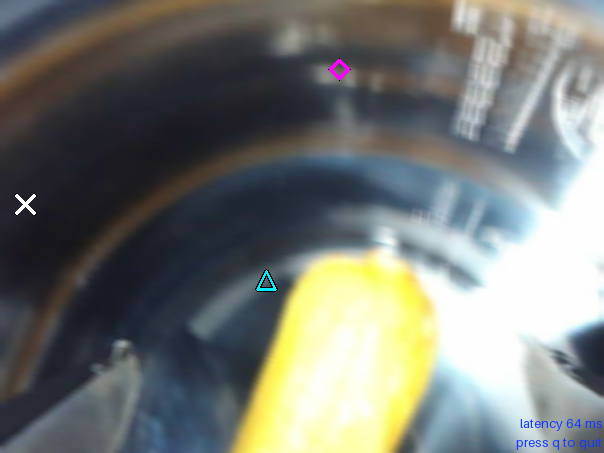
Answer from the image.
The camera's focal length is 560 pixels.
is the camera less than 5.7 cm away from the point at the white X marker No
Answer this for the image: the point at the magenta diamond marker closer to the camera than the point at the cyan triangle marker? Yes
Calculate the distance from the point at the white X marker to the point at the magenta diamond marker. 8.4 cm
